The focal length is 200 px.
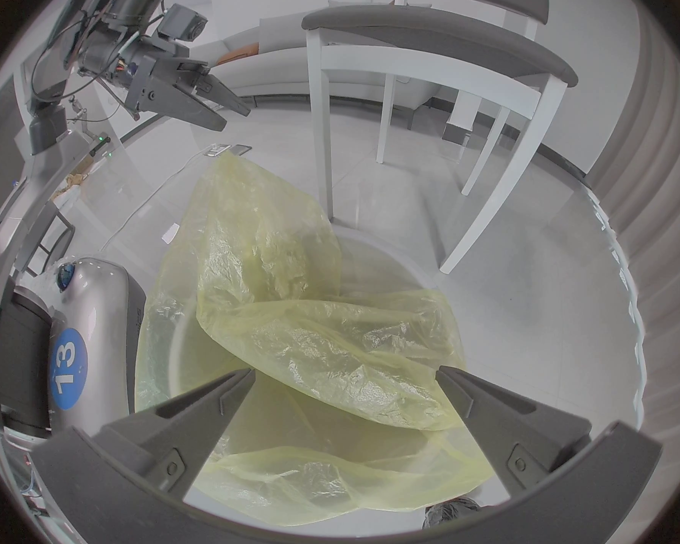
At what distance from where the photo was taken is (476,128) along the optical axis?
3.546 ft

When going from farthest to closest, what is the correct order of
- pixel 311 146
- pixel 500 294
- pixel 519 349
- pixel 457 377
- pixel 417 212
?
pixel 311 146, pixel 417 212, pixel 500 294, pixel 519 349, pixel 457 377

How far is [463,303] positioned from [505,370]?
0.575 ft

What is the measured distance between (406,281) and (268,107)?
177.4cm

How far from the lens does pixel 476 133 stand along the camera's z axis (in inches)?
39.85

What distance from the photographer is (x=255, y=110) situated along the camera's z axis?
1206 mm

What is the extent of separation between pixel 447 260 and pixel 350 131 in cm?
86.3

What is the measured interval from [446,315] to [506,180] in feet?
0.812

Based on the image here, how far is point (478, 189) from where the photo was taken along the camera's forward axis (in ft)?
2.062

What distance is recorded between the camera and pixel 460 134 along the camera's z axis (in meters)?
0.805

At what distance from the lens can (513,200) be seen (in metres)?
0.612

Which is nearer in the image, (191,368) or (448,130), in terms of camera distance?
(191,368)

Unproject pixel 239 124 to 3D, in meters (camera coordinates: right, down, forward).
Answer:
(-0.671, -0.979, 1.034)

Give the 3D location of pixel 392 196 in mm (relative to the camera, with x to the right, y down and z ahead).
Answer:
(163, -234, 582)

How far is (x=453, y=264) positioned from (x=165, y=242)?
0.831 m

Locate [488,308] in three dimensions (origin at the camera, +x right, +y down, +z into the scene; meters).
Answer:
(0.342, 0.084, 0.384)

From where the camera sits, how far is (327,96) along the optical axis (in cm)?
28.1

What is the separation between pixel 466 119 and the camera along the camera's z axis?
0.748 metres

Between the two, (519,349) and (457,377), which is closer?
(457,377)

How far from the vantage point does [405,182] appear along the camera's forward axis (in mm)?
626

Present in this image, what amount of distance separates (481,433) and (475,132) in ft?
5.555

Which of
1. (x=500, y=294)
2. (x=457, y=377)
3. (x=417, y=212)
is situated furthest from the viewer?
(x=417, y=212)

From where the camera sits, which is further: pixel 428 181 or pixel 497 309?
pixel 428 181
